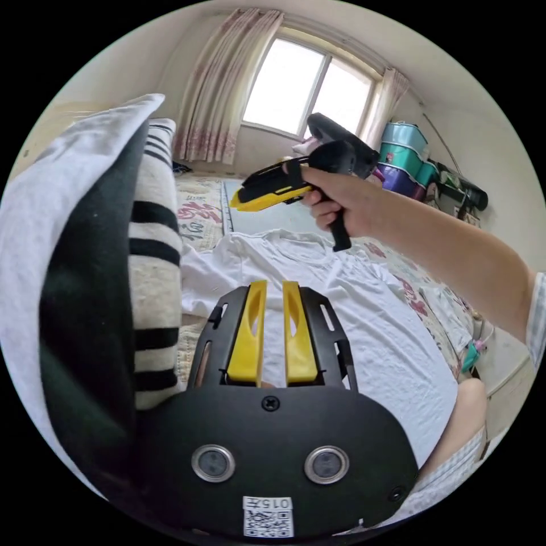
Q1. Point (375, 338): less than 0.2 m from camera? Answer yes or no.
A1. No

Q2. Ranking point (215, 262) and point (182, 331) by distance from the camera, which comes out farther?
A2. Point (215, 262)

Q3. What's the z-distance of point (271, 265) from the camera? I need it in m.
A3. About 0.442 m

